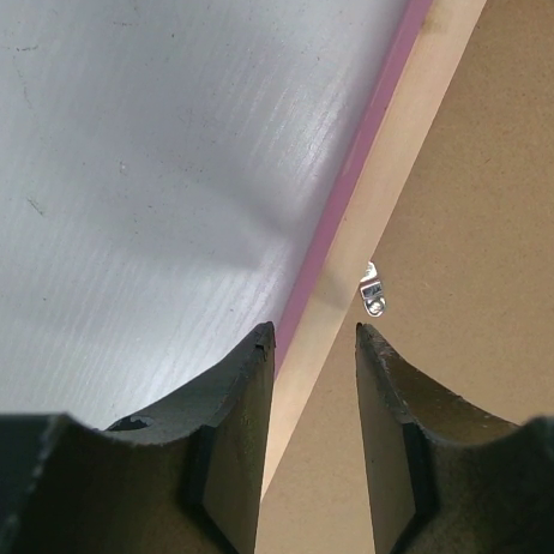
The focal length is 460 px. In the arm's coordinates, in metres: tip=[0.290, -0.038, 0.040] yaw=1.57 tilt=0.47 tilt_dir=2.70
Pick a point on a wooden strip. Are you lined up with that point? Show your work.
Wooden strip: pixel (451, 20)
Spot straight below the gripper: (305, 304)
Error right in the image ≈ 0.048 m
Error up in the image ≈ 0.092 m
Image right, in the arm's axes = (cos(yaw), sin(yaw)) = (cos(1.57), sin(1.57)) = (0.001, 1.000)
Image up, in the arm's axes = (-sin(yaw), cos(yaw)) = (-1.000, 0.001)
Move = error right × image right + error up × image up = 0.048 × (0.001, 1.000) + 0.092 × (-1.000, 0.001) = (-0.092, 0.048) m
New position = tip + move = (0.290, -0.038) + (-0.092, 0.048) = (0.198, 0.010) m
Length of the move = √((-0.092)² + 0.048²) = 0.104 m
Lined up (within 0.02 m)? 0.104 ≥ 0.02, so no
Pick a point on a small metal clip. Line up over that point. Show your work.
Small metal clip: pixel (371, 289)
Spot straight below the gripper: (305, 304)
Error right in the image ≈ 0.026 m
Error up in the image ≈ 0.002 m
Image right, in the arm's axes = (cos(yaw), sin(yaw)) = (cos(1.57), sin(1.57)) = (0.001, 1.000)
Image up, in the arm's axes = (-sin(yaw), cos(yaw)) = (-1.000, 0.001)
Move = error right × image right + error up × image up = 0.026 × (0.001, 1.000) + 0.002 × (-1.000, 0.001) = (-0.002, 0.026) m
New position = tip + move = (0.290, -0.038) + (-0.002, 0.026) = (0.288, -0.012) m
Length of the move = √((-0.002)² + 0.026²) = 0.026 m
Lined up before the move (within 0.02 m)? 0.026 ≥ 0.02, so no
